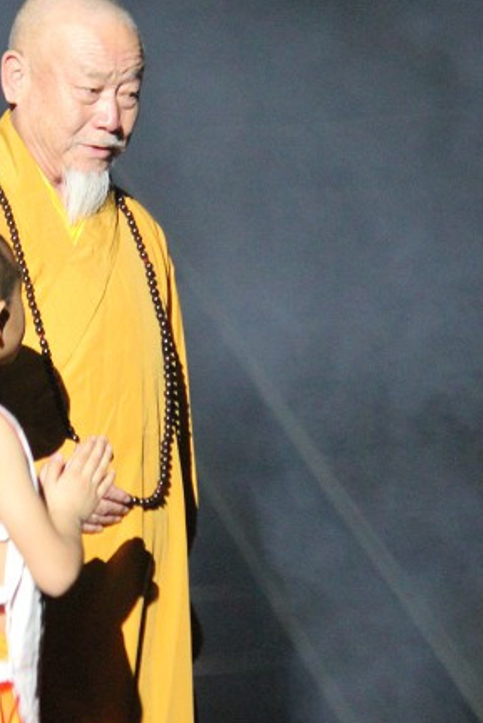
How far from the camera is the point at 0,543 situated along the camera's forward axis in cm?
439

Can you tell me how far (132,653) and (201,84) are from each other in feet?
28.0

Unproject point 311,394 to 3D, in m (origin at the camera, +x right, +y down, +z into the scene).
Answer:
(0.24, 0.11, 12.53)

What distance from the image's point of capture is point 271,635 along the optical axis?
421 inches

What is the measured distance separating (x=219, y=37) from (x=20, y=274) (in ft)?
27.8

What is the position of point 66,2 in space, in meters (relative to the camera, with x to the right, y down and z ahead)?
(-0.24, -0.49, 5.06)

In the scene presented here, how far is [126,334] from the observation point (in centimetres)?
523

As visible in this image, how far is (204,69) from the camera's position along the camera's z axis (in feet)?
44.5

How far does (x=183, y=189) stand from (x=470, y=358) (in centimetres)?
161

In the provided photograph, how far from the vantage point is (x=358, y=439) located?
480 inches

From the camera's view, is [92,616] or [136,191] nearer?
[92,616]

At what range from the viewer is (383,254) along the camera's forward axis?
41.9 feet

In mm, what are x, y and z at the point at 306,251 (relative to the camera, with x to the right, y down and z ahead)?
(230, -390, 13105)

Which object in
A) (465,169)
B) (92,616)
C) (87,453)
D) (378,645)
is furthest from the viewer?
(465,169)

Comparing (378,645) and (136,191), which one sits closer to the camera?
(378,645)

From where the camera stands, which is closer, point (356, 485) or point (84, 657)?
point (84, 657)

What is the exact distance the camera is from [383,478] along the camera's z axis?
12.0 meters

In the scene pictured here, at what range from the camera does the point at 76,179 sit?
17.0 ft

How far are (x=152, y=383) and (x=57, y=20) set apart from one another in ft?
1.84

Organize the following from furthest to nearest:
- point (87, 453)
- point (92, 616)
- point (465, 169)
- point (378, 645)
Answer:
point (465, 169) > point (378, 645) > point (92, 616) > point (87, 453)

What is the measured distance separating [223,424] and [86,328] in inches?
278

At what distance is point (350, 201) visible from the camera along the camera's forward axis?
516 inches

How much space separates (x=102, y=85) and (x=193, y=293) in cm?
764
